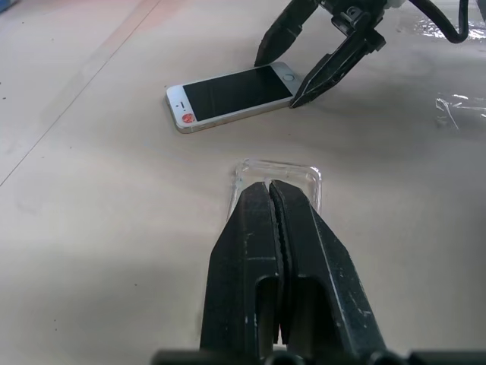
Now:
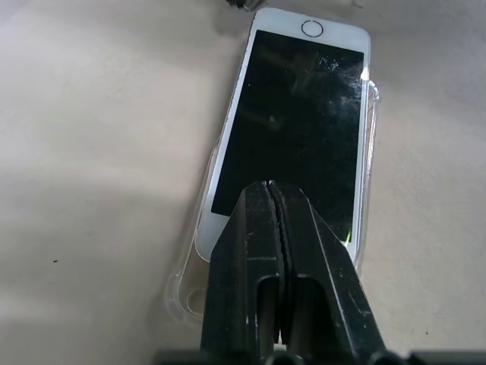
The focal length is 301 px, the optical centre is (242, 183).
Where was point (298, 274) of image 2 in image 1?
on the gripper
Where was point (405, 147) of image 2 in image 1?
[340, 191]
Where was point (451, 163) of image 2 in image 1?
[370, 198]
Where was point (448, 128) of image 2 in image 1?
[369, 176]
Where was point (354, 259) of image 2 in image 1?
hidden
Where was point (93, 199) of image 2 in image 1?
[160, 240]
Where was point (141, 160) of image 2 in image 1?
[184, 216]
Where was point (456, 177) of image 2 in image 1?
[373, 206]
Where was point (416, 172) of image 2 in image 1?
[347, 206]
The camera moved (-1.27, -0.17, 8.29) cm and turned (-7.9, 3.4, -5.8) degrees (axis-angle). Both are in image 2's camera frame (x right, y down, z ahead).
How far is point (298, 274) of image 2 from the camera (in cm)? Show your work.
Same point in image 1: it moves with the camera, so can't triangulate
Estimated depth ≈ 5.9 cm
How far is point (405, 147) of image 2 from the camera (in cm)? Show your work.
Same point in image 1: (340, 191)
Lens distortion: small
Corrected for the turn = (340, 191) rotated by (7.9, -3.4, 5.8) degrees = (322, 159)
Shift in x = 322 - 405 = -83 px
Pixels from centre = 322 - 242 = 80 px
Depth = (focal length × move right - pixels from centre × move ahead) / shift = (301 × (-1.27) - 80 × 8.29) / (-83) = (-382.27 - 663.2) / (-83) = -1045.47 / (-83) = 12.6 cm
